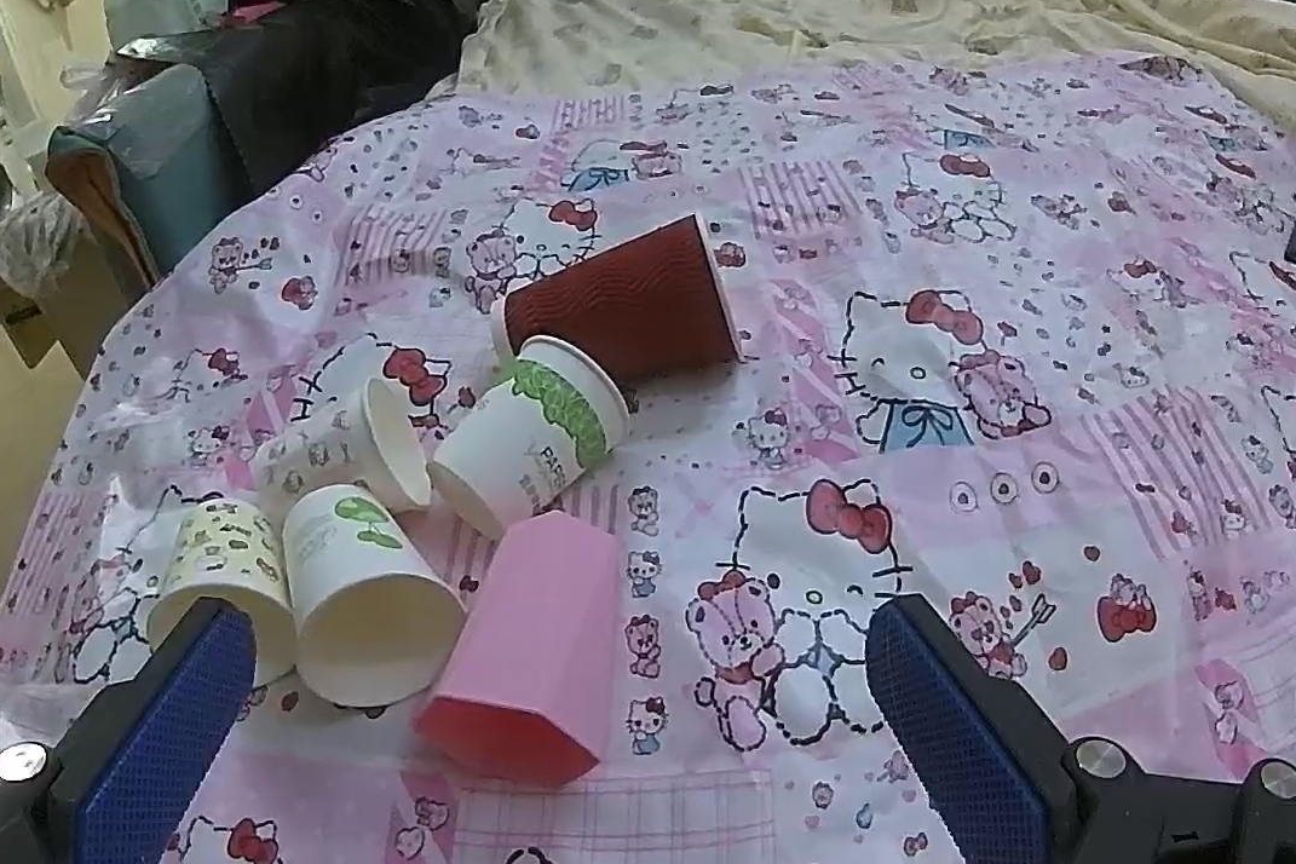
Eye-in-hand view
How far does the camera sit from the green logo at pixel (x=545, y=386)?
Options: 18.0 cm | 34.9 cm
34.9 cm
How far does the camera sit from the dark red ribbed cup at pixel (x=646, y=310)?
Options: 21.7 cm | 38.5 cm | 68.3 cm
38.5 cm
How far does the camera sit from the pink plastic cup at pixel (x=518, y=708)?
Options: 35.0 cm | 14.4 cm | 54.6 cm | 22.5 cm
22.5 cm
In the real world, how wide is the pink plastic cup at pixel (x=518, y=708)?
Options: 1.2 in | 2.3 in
2.3 in
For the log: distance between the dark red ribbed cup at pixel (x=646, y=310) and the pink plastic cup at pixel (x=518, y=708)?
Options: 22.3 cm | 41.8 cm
22.3 cm
